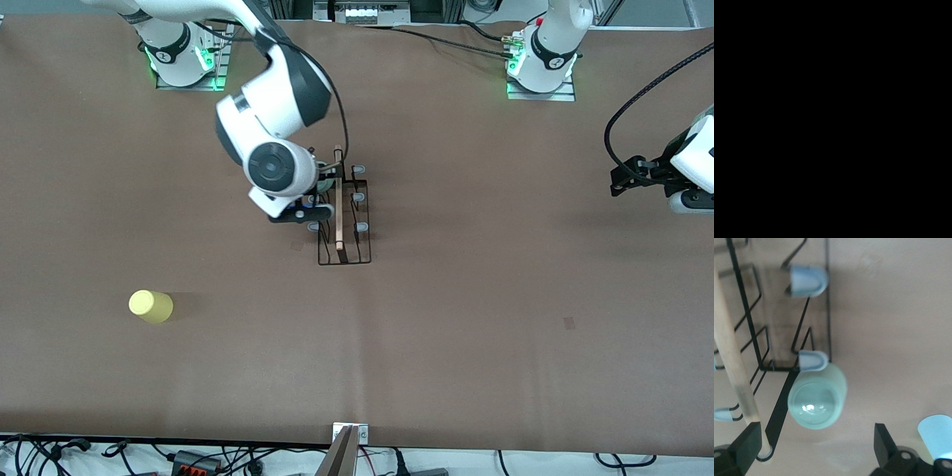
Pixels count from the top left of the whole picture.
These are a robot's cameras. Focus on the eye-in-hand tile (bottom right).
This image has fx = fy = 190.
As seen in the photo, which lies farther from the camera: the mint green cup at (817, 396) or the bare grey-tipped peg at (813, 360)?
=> mint green cup
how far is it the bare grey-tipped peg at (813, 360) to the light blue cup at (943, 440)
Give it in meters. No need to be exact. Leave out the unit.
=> 0.34
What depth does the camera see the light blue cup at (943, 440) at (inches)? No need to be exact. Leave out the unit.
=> 14
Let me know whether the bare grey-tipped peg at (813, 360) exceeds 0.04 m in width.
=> No.
